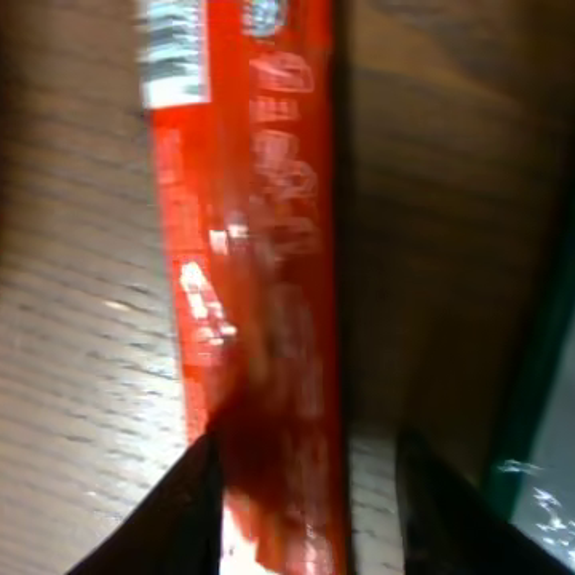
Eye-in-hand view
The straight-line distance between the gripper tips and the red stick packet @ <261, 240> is 4 centimetres.
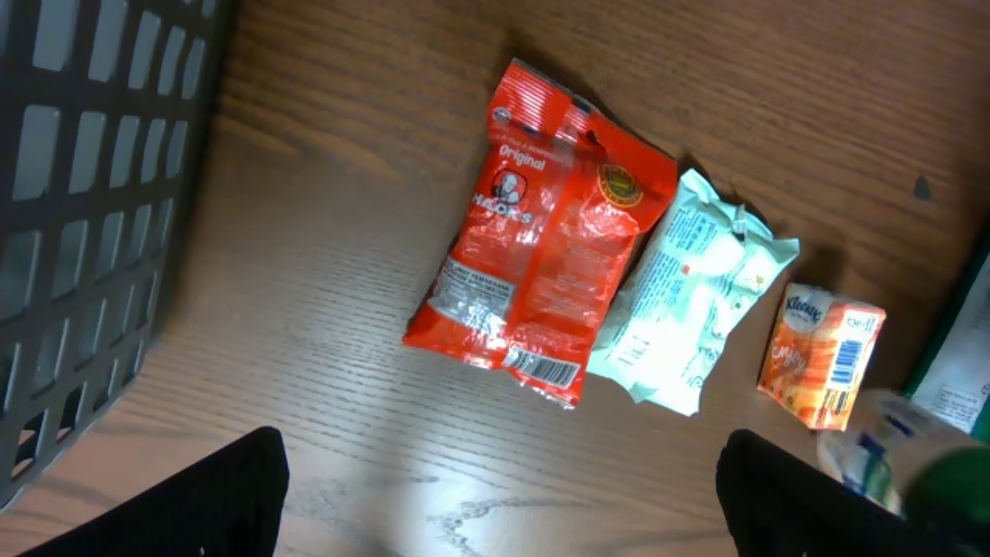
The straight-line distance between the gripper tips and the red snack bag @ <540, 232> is 18 centimetres.
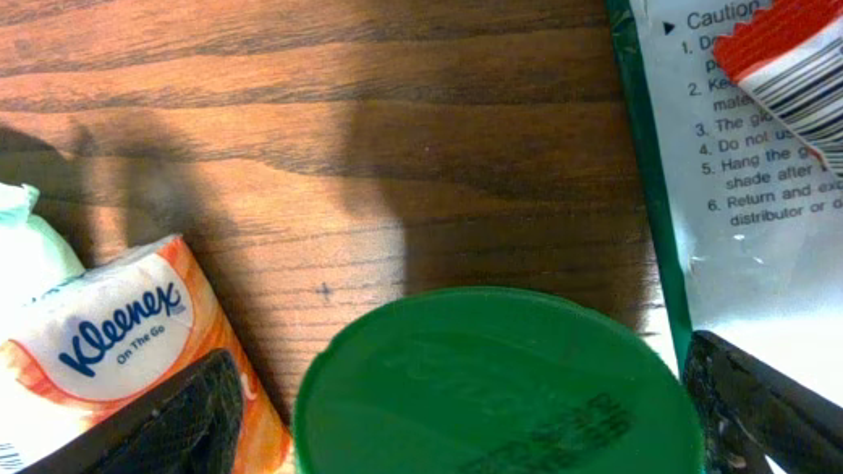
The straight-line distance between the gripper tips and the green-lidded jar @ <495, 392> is 2 centimetres.
